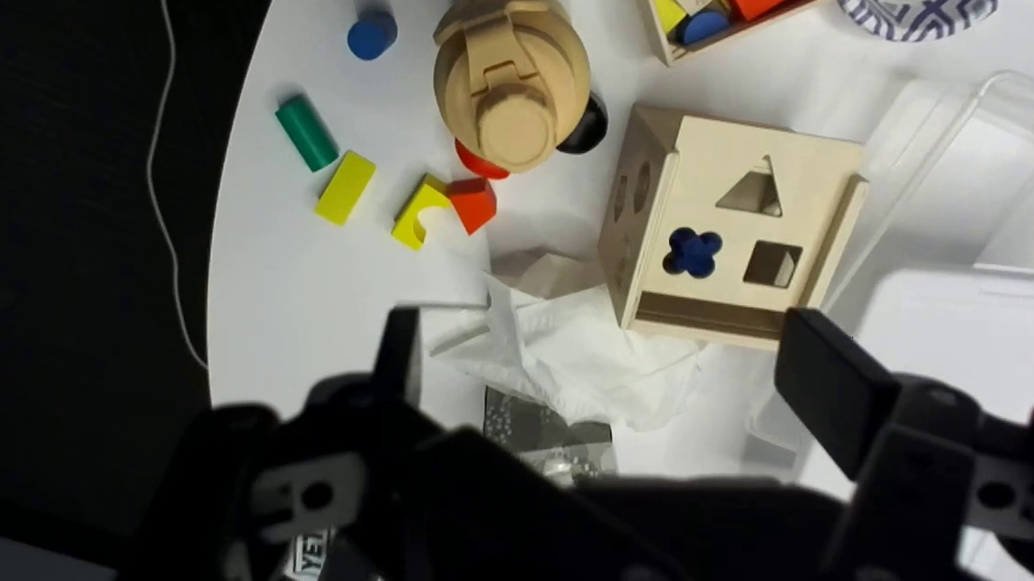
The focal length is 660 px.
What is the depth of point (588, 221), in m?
0.631
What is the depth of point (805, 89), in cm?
56.8
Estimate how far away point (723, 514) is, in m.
0.090
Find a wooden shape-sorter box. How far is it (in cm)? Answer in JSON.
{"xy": [731, 228], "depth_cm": 48.3}
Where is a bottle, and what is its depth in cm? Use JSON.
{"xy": [512, 79], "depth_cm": 33.4}
